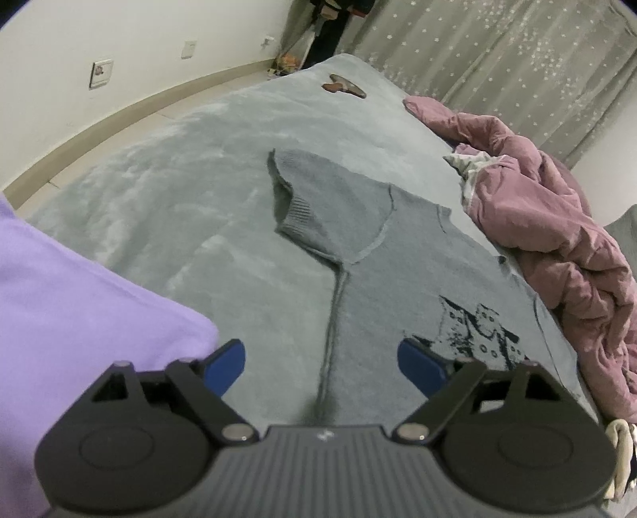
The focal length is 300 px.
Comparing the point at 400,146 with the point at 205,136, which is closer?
the point at 205,136

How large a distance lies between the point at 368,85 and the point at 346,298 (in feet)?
3.41

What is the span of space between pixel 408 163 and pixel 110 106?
1.02 meters

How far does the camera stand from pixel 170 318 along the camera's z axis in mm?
131

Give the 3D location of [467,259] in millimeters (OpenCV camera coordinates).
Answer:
(221, -24, 425)

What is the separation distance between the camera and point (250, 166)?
0.961ft

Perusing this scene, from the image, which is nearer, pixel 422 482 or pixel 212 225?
pixel 422 482

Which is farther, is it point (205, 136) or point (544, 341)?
point (544, 341)

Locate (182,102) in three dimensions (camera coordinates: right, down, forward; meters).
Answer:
(-0.691, -0.838, 1.143)

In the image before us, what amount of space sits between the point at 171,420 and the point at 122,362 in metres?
0.04

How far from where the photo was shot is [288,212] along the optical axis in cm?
26.6

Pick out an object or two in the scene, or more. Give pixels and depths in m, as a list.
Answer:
- starred curtain (498, 52): 1.531 m
- bed (167, 191): 0.216 m
- lilac garment (80, 299): 0.100 m
- grey knitted sweater (398, 279): 0.308 m
- crumpled pink quilt (557, 239): 0.472 m

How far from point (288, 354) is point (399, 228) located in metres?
0.24

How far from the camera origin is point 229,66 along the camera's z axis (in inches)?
54.05

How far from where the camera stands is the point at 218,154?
10.90 inches

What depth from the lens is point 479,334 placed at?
32.9 cm

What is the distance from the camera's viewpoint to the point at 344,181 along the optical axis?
0.36 metres

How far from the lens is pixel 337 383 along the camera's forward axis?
20.1cm
